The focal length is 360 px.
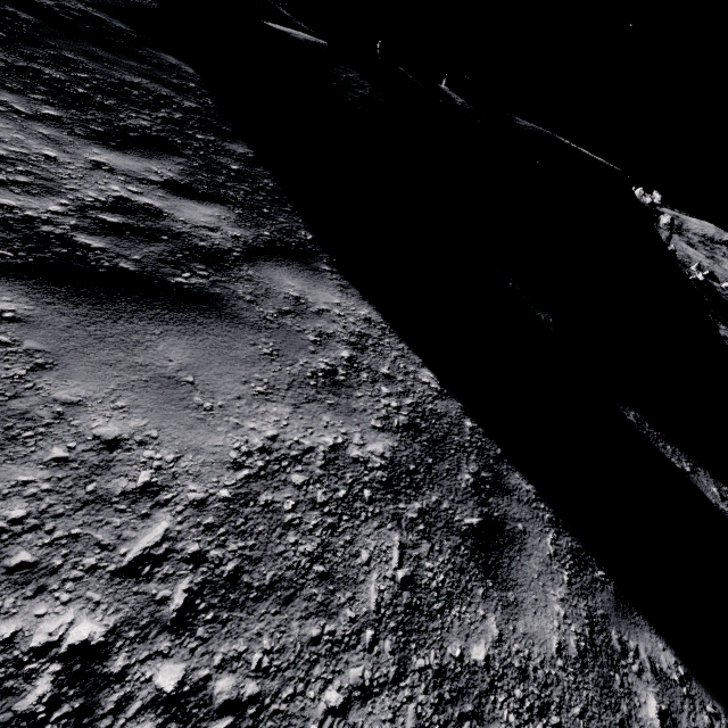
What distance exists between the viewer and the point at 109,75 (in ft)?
15.7

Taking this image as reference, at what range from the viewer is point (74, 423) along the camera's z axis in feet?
5.18

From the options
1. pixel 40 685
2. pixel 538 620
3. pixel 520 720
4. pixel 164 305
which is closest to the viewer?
pixel 40 685

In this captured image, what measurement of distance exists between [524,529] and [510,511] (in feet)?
0.43

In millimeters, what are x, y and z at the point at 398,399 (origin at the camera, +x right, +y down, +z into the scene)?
(260, 269, 2729)

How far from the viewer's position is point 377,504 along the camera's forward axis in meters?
1.98

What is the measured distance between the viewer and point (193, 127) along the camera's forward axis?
4.80 meters

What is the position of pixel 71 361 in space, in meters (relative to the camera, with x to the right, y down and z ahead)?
(-1.44, -0.01, 1.79)

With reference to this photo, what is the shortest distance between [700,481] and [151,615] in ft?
18.0

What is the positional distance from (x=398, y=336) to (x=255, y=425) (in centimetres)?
184

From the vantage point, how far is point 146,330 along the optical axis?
2.14 metres

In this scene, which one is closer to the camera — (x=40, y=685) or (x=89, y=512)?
(x=40, y=685)

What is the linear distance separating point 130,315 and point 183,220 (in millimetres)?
1510

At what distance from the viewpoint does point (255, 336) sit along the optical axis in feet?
8.32

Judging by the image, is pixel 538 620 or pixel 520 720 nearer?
pixel 520 720

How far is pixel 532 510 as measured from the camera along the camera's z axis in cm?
252

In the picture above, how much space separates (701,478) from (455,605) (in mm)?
4347

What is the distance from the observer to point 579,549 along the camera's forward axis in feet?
8.02

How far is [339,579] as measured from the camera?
5.28 feet

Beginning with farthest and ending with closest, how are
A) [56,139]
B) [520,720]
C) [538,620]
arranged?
[56,139]
[538,620]
[520,720]

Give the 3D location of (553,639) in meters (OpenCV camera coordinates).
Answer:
(0.98, 1.42, 1.87)

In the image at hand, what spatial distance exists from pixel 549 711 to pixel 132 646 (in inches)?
68.8

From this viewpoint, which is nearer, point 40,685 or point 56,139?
point 40,685
